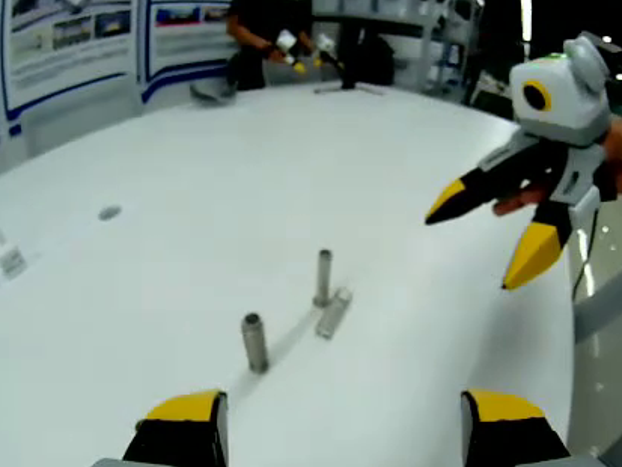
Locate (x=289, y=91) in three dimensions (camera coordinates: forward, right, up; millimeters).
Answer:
(1265, -98, 604)

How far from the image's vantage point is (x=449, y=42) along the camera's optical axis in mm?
2586

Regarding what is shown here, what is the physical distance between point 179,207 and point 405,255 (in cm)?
30.5

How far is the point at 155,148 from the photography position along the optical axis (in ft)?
2.049

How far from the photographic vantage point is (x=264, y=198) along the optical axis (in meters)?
0.449

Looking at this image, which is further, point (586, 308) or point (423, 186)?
point (423, 186)

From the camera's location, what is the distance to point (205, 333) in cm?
25.2

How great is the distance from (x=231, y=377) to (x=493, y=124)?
4.512ft

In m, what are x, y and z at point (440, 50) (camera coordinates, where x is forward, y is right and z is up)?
(2.821, 1.334, 1.984)

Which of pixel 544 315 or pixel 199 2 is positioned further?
pixel 199 2

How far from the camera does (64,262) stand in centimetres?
30.7

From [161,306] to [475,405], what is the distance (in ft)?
0.887

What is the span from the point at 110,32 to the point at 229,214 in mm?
1957

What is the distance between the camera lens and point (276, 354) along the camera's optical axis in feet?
0.787

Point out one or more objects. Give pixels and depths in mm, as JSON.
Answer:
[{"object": "person", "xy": [267, 12], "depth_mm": 1169}]

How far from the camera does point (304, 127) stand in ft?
2.540

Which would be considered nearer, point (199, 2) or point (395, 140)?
point (395, 140)

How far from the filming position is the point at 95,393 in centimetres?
18.7
